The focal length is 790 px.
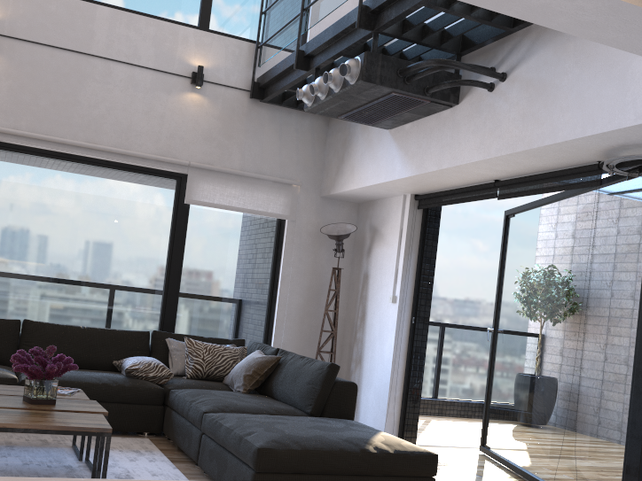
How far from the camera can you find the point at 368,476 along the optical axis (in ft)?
12.6

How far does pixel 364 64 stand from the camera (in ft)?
16.4

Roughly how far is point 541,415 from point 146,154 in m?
3.77

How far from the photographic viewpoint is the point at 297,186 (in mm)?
7191

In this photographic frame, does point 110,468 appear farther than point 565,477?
No

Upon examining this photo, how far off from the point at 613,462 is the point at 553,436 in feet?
2.72

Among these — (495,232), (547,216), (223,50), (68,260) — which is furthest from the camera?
(495,232)

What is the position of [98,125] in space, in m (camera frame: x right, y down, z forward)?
(-1.83, -0.95, 6.53)

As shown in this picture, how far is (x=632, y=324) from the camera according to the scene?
4.37 meters

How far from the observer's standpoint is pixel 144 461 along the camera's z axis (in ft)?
15.0

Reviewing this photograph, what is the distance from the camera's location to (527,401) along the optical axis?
5.72m

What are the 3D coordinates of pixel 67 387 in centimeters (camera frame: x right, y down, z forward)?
(-168, 98, 518)

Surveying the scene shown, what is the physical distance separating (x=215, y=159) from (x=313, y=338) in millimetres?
1846

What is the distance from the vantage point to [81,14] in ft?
21.4

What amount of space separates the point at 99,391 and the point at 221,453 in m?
1.51

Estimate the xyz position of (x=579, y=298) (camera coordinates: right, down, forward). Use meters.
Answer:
(1.68, 0.38, 5.09)

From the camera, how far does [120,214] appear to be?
21.8 feet

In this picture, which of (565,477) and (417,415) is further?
(417,415)

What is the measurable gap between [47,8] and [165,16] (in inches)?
38.1

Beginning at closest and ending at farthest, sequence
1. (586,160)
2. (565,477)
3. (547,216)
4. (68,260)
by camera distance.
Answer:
(586,160)
(565,477)
(547,216)
(68,260)

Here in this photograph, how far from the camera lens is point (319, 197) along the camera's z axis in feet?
23.9

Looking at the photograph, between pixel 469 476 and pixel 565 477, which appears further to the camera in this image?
pixel 469 476

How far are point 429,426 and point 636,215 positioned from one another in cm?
401
